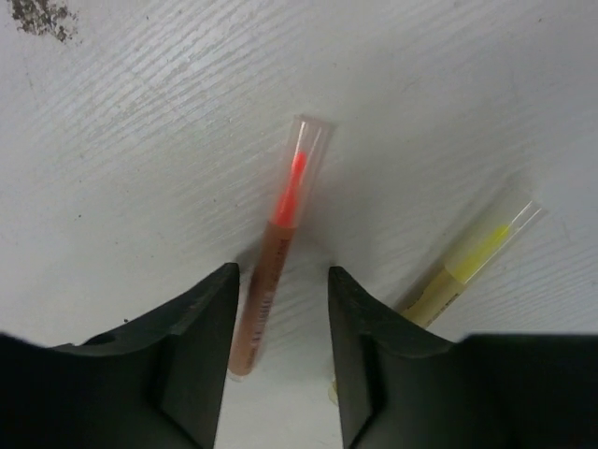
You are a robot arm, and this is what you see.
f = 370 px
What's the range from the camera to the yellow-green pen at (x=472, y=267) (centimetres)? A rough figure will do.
14 cm.
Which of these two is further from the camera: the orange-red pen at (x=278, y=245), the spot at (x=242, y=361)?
The spot at (x=242, y=361).
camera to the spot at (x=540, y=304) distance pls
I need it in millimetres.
148 mm.
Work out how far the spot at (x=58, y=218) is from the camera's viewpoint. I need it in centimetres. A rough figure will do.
15 cm.
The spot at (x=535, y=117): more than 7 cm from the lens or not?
Yep.
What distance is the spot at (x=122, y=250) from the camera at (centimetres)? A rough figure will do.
15 cm.
